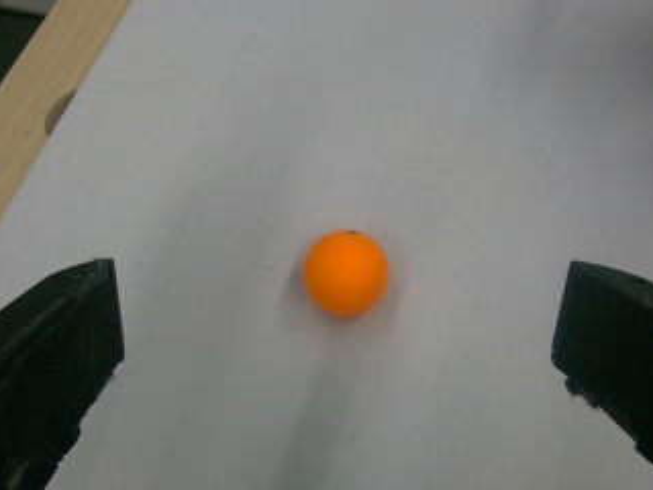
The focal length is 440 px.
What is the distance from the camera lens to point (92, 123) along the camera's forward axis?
0.298 metres

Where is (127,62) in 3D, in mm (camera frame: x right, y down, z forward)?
(-147, -135, 316)

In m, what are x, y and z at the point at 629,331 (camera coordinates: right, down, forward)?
(0.046, 0.013, 0.070)

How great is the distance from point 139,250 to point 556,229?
23.1 centimetres

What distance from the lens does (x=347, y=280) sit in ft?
0.654

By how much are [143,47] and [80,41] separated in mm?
82

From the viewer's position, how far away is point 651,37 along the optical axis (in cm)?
27.1

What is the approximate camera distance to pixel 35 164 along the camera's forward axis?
0.946 ft

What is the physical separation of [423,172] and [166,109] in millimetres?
176

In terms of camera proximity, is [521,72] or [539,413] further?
[521,72]

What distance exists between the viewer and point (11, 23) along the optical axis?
4.502ft

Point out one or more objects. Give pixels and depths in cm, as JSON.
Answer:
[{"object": "ball", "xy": [347, 272], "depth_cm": 19.9}]

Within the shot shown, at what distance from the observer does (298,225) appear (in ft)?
0.828

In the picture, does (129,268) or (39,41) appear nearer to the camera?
(129,268)

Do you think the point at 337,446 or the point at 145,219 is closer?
the point at 337,446

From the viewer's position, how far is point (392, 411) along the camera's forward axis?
212mm

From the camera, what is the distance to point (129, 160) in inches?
11.13

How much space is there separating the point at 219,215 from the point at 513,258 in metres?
0.163
